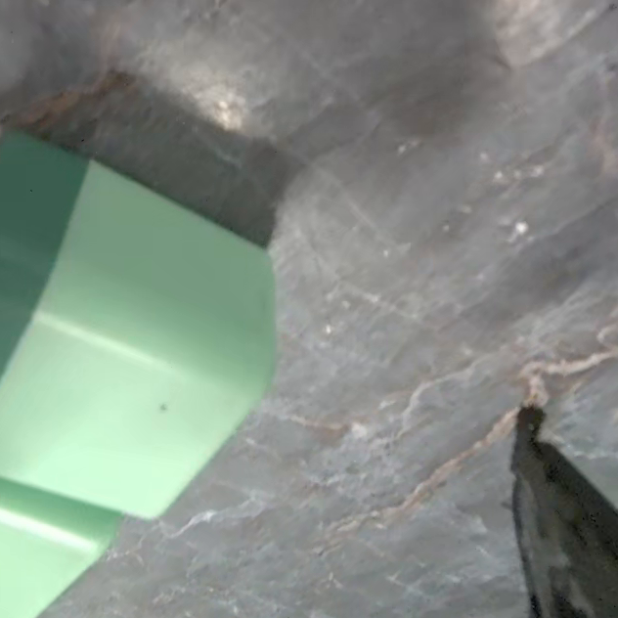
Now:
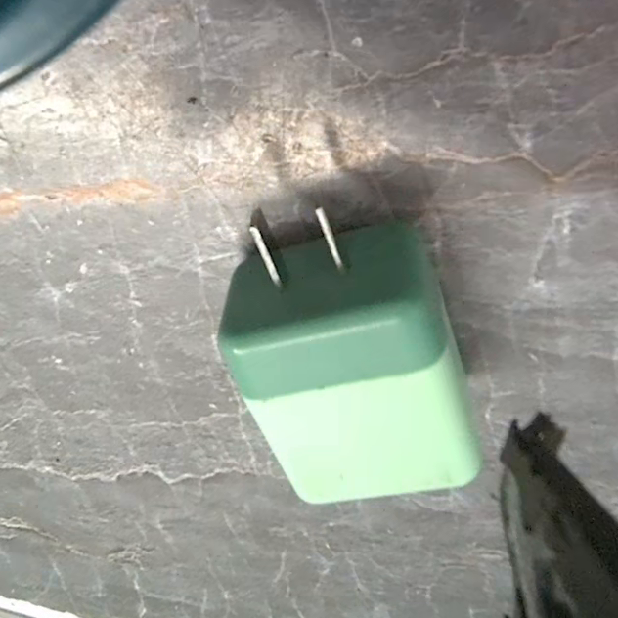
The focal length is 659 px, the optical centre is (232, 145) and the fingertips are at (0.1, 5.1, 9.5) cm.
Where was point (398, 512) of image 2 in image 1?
[229, 533]
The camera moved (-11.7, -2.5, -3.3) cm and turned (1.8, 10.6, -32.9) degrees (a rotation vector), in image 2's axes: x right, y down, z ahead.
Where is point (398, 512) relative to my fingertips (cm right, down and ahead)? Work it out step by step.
Same point in image 1: (229, 533)
Lens distortion: small
Without the rotation = (229, 533) rotated by (-1.8, -10.6, 32.9) degrees = (-123, 476)
Shift in x = -123 − 398 = -521 px
Pixels from centre = -123 − 232 = -355 px
Depth = (focal length × move right − pixels from centre × move ahead) ÷ shift = (659 × (-11.7) − (-355) × (-3.3)) ÷ (-521) = (-7710.3 − 1171.5) ÷ (-521) = -8881.8 ÷ (-521) = 17.0 cm
Right of the camera ≈ 4.3 cm
Down from the camera ≈ 8.9 cm
From the fingertips = (right, down, depth) − fingertips = (4.3, 8.9, 17.0) − (0.1, 5.1, 9.5) = (4.2, 3.8, 7.5) cm
Is that point where the fingertips would close? no
